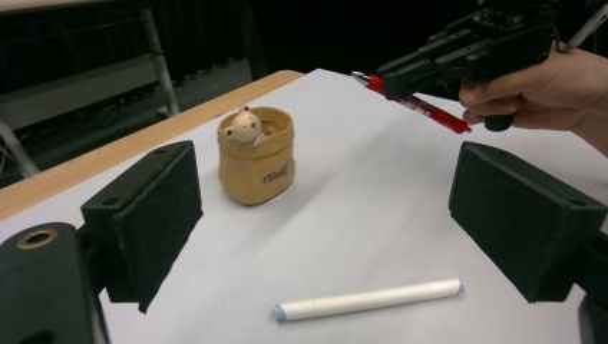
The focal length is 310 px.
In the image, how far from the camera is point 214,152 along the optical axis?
0.415 meters

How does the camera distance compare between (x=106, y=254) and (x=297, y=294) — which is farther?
(x=297, y=294)

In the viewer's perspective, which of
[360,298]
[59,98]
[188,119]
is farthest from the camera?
[59,98]

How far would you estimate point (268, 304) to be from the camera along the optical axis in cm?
24.2

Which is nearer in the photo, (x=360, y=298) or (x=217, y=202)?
(x=360, y=298)

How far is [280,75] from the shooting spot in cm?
69.6

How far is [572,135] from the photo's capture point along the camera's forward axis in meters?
0.427

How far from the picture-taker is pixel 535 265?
74mm

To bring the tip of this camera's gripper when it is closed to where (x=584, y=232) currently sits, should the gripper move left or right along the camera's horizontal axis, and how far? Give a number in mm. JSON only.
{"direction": "right", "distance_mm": 57}

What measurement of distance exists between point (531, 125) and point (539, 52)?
0.085 metres

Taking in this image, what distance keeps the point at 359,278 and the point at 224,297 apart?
11.0cm

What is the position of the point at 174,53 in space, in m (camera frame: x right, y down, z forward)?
(-0.937, -0.861, 2.241)

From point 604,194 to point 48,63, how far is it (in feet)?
7.276

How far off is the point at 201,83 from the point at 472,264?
241.1 cm

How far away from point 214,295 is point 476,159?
223mm

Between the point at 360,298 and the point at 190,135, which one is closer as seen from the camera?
the point at 360,298

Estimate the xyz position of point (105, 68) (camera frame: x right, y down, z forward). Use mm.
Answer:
(-1011, -533, 1574)

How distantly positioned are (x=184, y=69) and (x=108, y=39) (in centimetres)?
58.5

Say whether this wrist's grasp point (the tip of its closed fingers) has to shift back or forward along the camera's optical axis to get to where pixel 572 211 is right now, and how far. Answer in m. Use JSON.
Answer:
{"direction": "back", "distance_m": 0.042}

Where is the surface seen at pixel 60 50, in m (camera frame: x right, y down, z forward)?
(-1.312, -0.659, 1.669)

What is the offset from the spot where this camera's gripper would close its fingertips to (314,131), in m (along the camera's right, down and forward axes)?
(0.011, -0.056, 0.346)

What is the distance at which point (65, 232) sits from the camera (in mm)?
63

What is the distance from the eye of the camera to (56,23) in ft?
5.284

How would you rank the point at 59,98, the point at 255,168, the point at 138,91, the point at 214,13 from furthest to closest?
1. the point at 214,13
2. the point at 138,91
3. the point at 59,98
4. the point at 255,168

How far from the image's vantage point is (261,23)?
57.00 inches

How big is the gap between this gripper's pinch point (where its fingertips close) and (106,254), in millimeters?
66

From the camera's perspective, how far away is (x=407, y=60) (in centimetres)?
27.0
